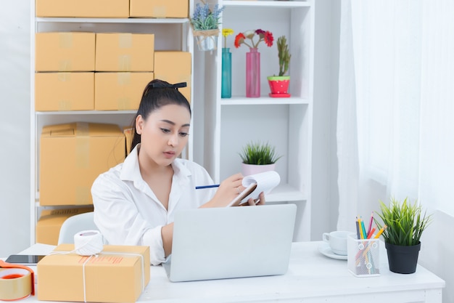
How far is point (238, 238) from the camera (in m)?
1.649
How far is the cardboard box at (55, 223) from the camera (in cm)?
271.3
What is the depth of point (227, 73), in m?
2.918
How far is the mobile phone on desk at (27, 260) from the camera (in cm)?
175.4
